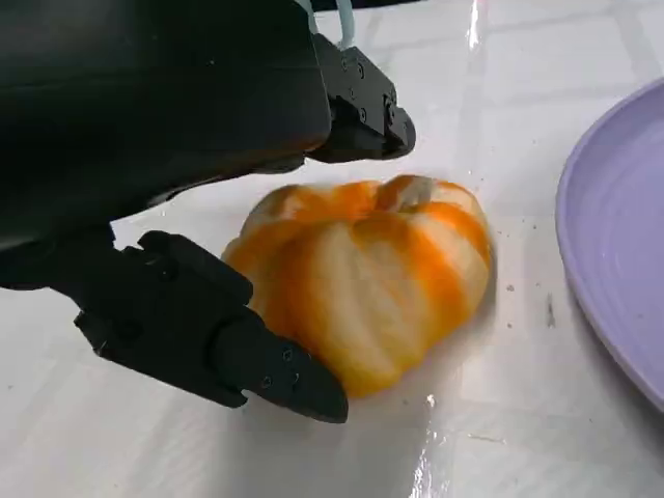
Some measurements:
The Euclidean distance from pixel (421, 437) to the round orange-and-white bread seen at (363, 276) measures 5.7 centimeters.
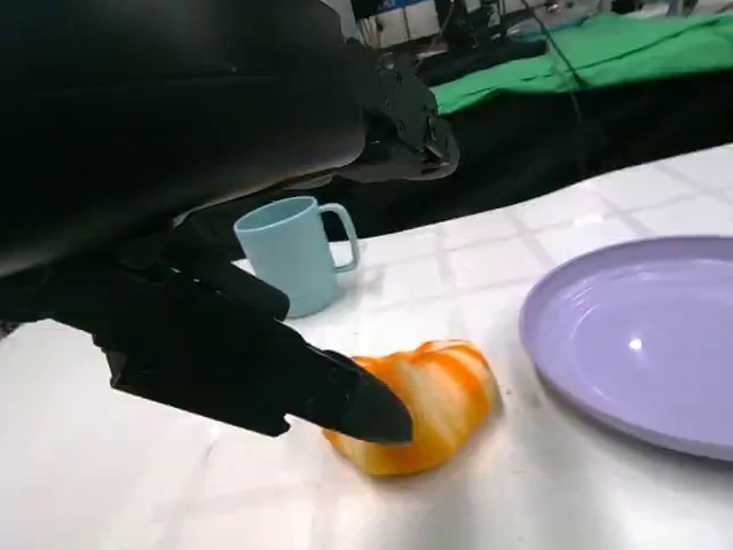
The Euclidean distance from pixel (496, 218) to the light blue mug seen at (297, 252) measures 24.6 centimeters.
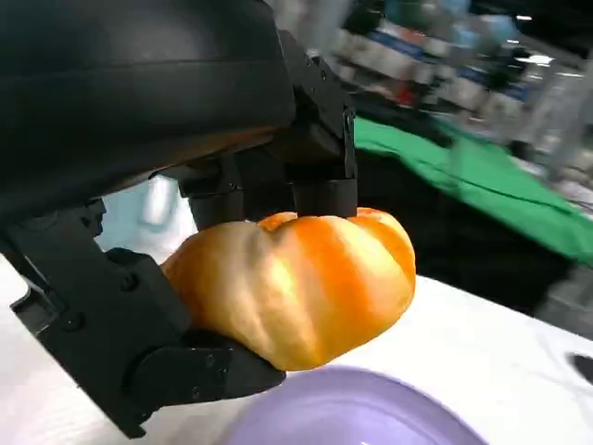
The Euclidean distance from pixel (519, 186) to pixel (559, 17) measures 482.1 centimeters.
